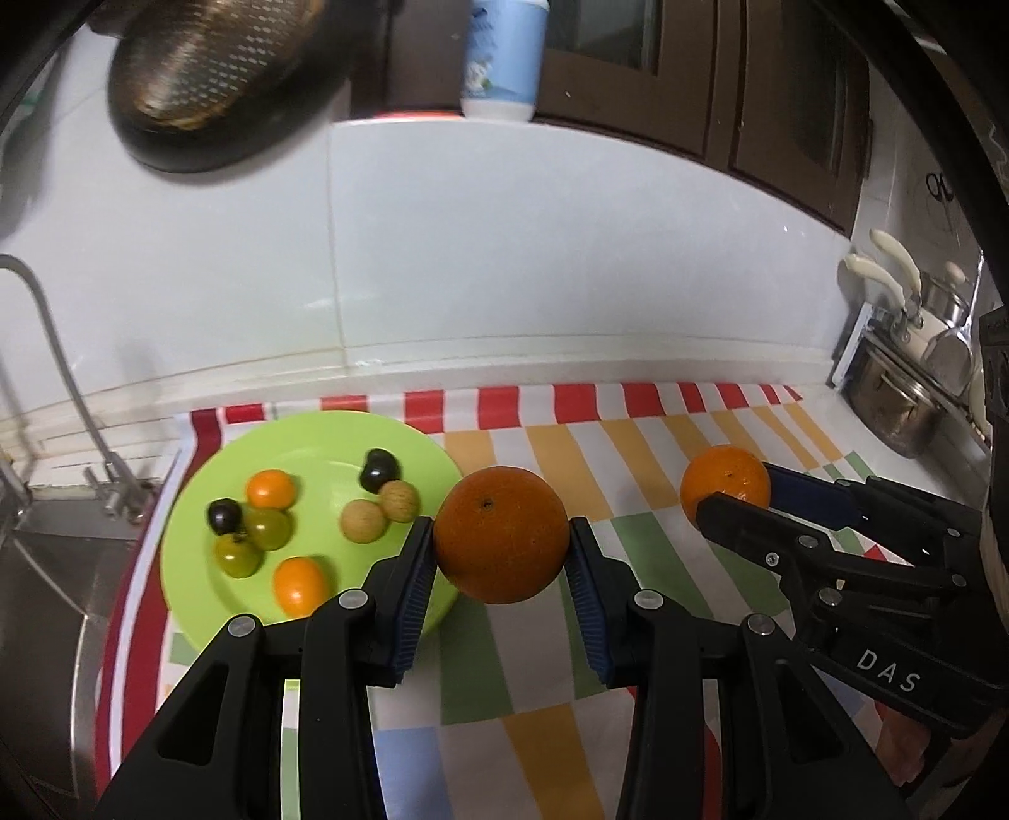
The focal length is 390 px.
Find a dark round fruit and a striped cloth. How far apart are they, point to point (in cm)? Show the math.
Dark round fruit: pixel (379, 471), depth ≈ 24.4 cm
Striped cloth: pixel (502, 721), depth ≈ 15.2 cm
Gap across the image ≈ 14.2 cm
Depth gap = 24.4 − 15.2 = 9.2 cm
Distance = √(gap across the image² + depth gap²) = √(14.2² + 9.2²) = 16.9 cm
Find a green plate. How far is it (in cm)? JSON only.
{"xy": [320, 448], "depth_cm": 27.8}
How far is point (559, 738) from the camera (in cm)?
14.5
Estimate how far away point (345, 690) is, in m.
0.049
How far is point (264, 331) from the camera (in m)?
0.271
